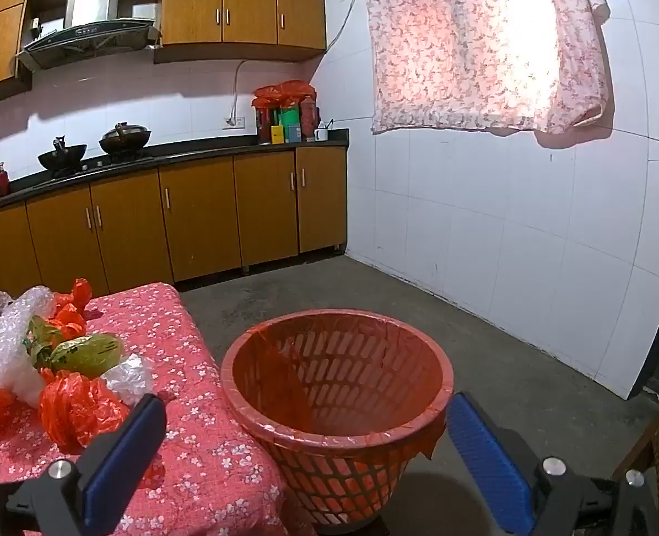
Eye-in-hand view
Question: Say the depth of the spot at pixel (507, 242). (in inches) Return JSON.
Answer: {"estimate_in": 50.8}

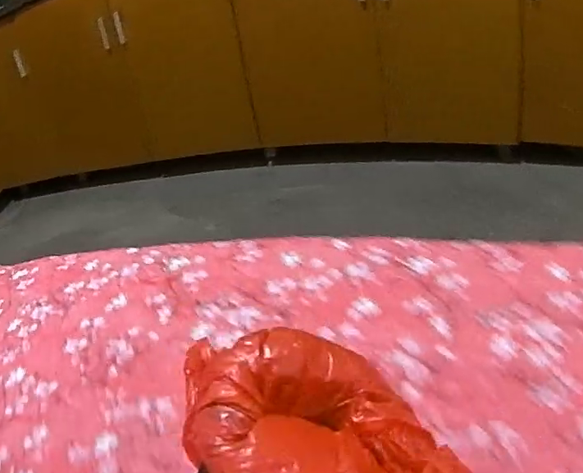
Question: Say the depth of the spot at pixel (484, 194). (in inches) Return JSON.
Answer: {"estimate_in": 48.6}

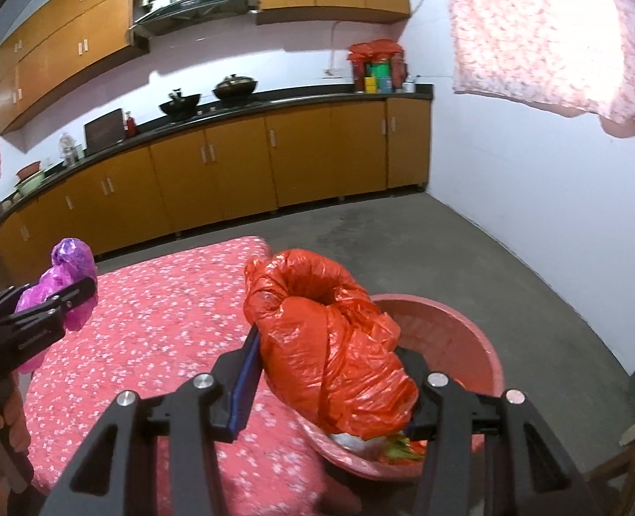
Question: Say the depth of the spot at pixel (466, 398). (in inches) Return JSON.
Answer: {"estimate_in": 2.5}

